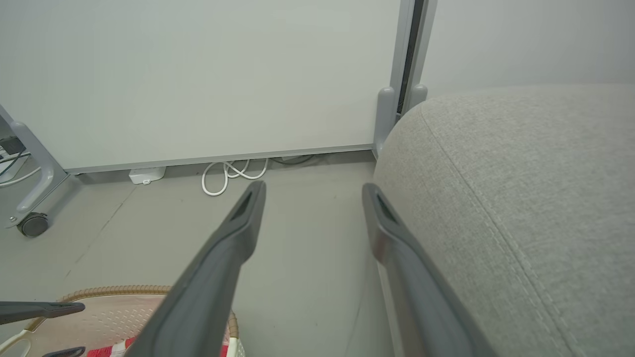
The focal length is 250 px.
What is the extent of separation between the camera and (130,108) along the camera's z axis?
1.895 feet

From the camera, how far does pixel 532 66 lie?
547mm

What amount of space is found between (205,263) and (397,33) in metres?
0.579

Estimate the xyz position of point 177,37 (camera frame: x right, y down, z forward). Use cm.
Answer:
(-28.2, -28.6, 48.4)

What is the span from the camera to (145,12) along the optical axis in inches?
17.77

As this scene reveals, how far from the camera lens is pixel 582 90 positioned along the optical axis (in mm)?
259

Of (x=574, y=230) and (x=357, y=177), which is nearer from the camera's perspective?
(x=574, y=230)

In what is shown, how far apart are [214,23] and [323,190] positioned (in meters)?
0.453

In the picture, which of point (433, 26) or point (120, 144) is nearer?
point (433, 26)

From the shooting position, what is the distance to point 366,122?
2.096 ft

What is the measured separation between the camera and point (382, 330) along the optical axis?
1.329 ft

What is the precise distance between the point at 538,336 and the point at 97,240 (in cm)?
80.7

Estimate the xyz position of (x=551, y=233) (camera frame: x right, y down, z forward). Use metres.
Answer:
(0.142, 0.034, 0.139)

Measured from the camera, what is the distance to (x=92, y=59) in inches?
19.59

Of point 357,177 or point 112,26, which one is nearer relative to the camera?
point 112,26

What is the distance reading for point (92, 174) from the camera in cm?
78.6

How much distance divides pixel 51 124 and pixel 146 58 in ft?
1.156

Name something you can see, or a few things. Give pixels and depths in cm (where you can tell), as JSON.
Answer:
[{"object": "seat", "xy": [536, 198], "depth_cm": 15.8}, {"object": "white partition wall", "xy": [198, 74], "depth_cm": 53.5}, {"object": "wheeled grey leg", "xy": [32, 223]}, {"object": "coiled white cable", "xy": [230, 174]}]
